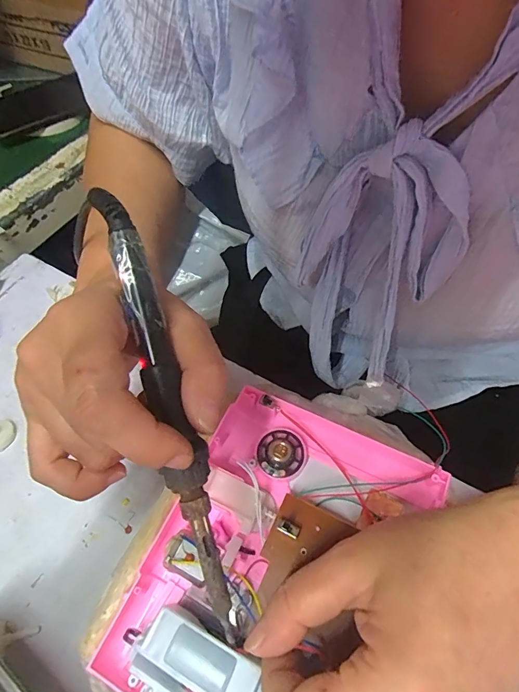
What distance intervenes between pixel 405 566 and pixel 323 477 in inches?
3.60

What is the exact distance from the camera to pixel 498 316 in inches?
9.28

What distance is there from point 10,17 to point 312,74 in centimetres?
56.4

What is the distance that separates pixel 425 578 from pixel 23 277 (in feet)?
1.31

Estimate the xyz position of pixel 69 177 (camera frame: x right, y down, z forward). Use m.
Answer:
(-0.215, -0.191, 0.448)

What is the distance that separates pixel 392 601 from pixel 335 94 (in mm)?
221

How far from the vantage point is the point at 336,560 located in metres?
0.17

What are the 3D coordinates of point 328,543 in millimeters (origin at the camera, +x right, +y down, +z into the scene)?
(37, 106, 211)

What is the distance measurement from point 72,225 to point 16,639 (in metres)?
0.41

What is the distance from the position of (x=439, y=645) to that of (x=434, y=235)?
18.4 centimetres

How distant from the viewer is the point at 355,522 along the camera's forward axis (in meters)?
0.23

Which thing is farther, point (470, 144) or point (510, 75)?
point (470, 144)

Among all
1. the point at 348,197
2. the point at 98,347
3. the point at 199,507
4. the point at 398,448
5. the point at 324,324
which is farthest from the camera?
the point at 324,324

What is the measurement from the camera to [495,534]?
0.509 ft

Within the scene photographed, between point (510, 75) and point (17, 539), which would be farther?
point (17, 539)

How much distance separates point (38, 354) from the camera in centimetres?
15.8

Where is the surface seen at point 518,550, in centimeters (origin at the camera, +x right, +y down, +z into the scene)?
(10.0, 7.9, 15.4)

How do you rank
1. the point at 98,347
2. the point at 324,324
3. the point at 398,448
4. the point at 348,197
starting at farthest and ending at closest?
the point at 324,324 → the point at 398,448 → the point at 348,197 → the point at 98,347

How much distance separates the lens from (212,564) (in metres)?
0.17

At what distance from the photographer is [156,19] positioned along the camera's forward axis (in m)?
0.24

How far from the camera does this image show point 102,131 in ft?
1.06

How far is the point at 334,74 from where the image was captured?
0.19 m

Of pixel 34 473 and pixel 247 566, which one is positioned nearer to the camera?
pixel 34 473
